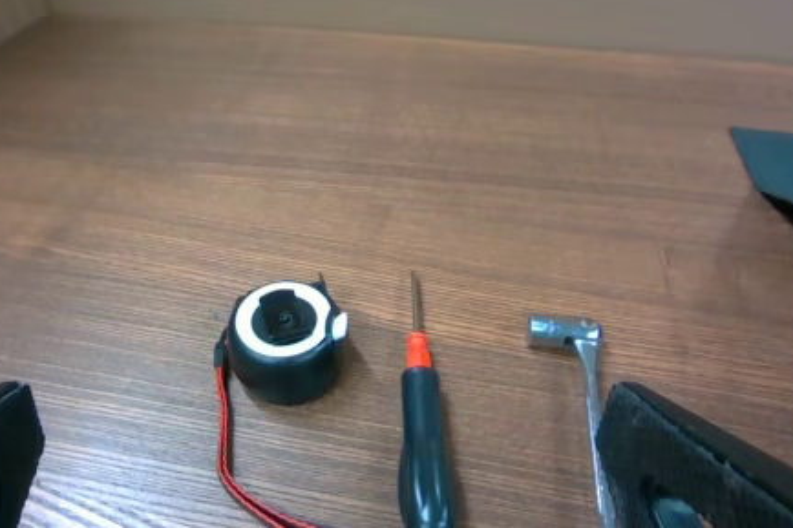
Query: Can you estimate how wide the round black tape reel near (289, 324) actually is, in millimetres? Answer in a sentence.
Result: For the round black tape reel near (289, 324), the width is 51 mm.
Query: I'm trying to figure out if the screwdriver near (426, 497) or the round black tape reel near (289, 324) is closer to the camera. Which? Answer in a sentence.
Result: Comparing the screwdriver near (426, 497) with the round black tape reel near (289, 324), the nearer to the camera is the screwdriver.
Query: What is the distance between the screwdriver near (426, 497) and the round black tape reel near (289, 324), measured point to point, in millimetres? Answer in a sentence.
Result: Measured in 3D, the distance from the screwdriver near (426, 497) to the round black tape reel near (289, 324) is 94 mm.
